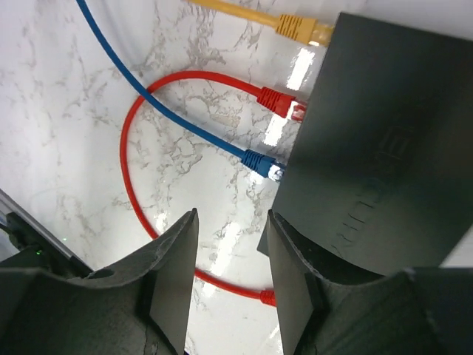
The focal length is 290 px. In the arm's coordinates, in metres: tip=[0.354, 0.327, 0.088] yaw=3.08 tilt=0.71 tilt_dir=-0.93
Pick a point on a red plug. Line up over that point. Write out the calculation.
Red plug: at (282, 103)
Spot straight below the gripper: (273, 183)
Offset right in the image ≈ 0.004 m
Offset up in the image ≈ 0.053 m
Image right, in the arm's axes = (cos(yaw), sin(yaw)) = (cos(3.08), sin(3.08)) = (-0.998, 0.062)
Image up, in the arm's axes = (-sin(yaw), cos(yaw)) = (-0.062, -0.998)
Move = offset right · image right + offset up · image up = 0.004 · (-0.998, 0.062) + 0.053 · (-0.062, -0.998) = (-0.007, -0.053) m
Target = tip + move = (0.354, 0.327) + (-0.007, -0.053) = (0.347, 0.274) m
Distance to move = √((-0.007)² + (-0.053)²) = 0.053 m
Lined up before moving (within 0.02 m)? 0.053 ≥ 0.02, so no
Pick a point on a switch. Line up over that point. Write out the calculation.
Switch: at (369, 133)
Spot straight below the gripper: (273, 183)
Offset right in the image ≈ 0.056 m
Offset up in the image ≈ 0.040 m
Image right, in the arm's axes = (cos(yaw), sin(yaw)) = (cos(3.08), sin(3.08)) = (-0.998, 0.062)
Image up, in the arm's axes = (-sin(yaw), cos(yaw)) = (-0.062, -0.998)
Move = offset right · image right + offset up · image up = 0.056 · (-0.998, 0.062) + 0.040 · (-0.062, -0.998) = (-0.058, -0.036) m
Target = tip + move = (0.354, 0.327) + (-0.058, -0.036) = (0.296, 0.291) m
Distance to move = √((-0.058)² + (-0.036)²) = 0.068 m
Lined up before moving (within 0.02 m)? 0.068 ≥ 0.02, so no
